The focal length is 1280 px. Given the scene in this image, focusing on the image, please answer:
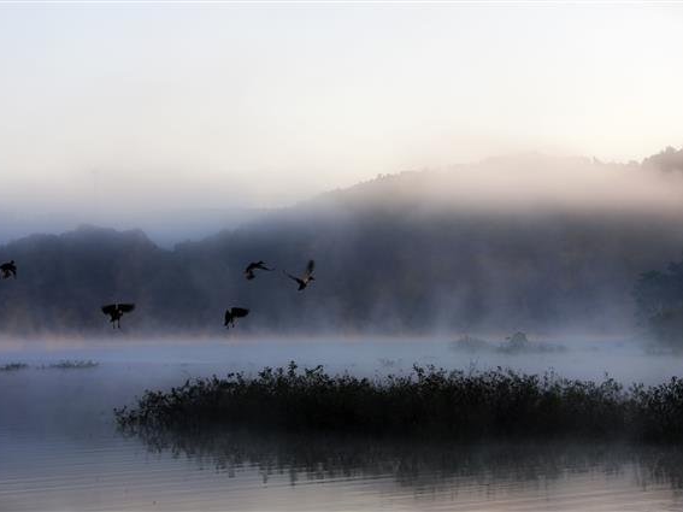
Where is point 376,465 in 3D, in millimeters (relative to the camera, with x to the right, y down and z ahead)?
(890, 5343, 32536)

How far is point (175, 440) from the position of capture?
37881 mm

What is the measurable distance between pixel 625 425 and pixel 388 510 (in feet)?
38.7

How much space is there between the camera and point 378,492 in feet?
95.7

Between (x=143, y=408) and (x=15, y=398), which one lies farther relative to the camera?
(x=15, y=398)

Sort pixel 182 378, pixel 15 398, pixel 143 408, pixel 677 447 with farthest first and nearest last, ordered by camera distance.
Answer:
pixel 182 378 > pixel 15 398 > pixel 143 408 > pixel 677 447

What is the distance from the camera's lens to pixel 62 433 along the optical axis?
4099cm

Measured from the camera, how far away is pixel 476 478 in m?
30.6

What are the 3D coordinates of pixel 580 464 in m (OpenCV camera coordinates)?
(6.13, 5.35, 32.81)

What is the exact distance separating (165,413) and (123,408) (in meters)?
5.81

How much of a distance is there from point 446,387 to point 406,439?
6.35 ft

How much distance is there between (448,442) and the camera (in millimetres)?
35516

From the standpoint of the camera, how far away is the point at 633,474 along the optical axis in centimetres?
3143

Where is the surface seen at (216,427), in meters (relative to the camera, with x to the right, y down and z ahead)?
(-3.82, 5.21, 38.86)

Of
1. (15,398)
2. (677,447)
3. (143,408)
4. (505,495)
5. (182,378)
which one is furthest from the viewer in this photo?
(182,378)

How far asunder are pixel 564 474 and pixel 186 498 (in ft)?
30.7

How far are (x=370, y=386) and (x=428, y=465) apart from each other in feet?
20.7

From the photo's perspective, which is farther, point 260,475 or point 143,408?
point 143,408

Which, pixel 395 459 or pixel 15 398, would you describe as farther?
pixel 15 398

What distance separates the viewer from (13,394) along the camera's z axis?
6591 cm

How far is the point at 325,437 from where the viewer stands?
120 feet

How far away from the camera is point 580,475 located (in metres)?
31.2

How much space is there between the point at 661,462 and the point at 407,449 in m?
6.71
